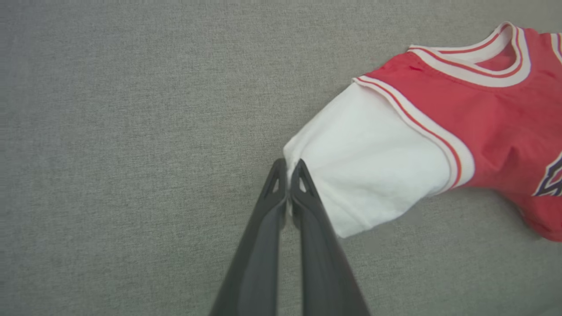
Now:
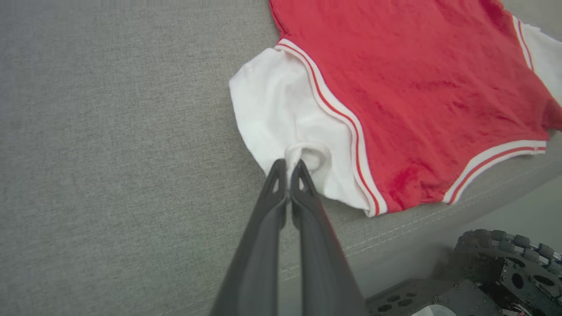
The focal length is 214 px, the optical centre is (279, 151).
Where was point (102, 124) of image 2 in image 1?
[141, 272]
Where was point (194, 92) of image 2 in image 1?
[233, 239]
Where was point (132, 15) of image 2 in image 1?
[169, 126]
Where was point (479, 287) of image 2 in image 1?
out of view
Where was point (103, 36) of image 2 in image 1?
[138, 156]
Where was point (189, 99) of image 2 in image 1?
[227, 247]
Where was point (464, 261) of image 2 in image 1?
out of view
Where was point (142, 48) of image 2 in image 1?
[180, 176]
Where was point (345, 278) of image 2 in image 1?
on the gripper
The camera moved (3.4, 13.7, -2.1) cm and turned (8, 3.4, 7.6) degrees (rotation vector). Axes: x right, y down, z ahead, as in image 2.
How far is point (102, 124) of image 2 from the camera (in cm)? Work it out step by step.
In image 1: (141, 272)
Lens distortion: small
With the camera's turn undone = (141, 272) rotated by (-8, -3.4, -7.6) degrees = (128, 343)
Parallax in y = 343 - 124 = 219 px
Pixels from centre = 343 - 151 = 192 px
Depth = (focal length * move down - pixels from centre * move ahead) / parallax = (214 * 13.7 - 192 * (-2.1)) / 219 = (2931.8 - (-403.2)) / 219 = 3335 / 219 = 15.2 cm
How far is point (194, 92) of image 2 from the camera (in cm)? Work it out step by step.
In image 1: (233, 239)
Lens distortion: small
With the camera's turn undone = (233, 239) rotated by (-8, -3.4, -7.6) degrees = (231, 285)
Parallax in y = 285 - 92 = 193 px
Pixels from centre = 285 - 151 = 134 px
Depth = (focal length * move down - pixels from centre * move ahead) / parallax = (214 * 13.7 - 134 * (-2.1)) / 193 = (2931.8 - (-281.4)) / 193 = 3213.2 / 193 = 16.6 cm
